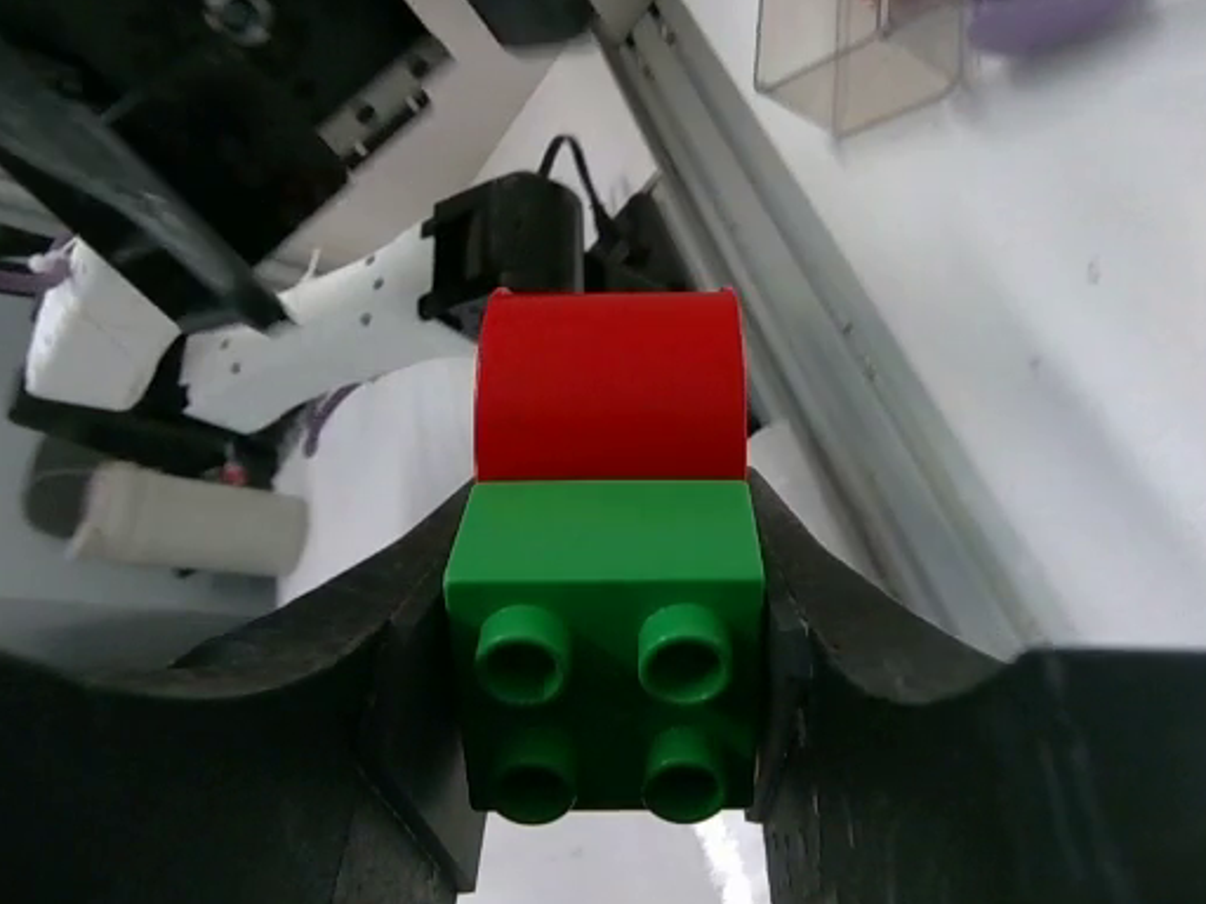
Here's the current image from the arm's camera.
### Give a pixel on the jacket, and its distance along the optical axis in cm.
not in frame

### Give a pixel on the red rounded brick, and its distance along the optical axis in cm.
(x=606, y=384), 10.7 cm

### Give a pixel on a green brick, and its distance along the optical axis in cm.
(x=606, y=667), 9.2 cm

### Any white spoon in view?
no

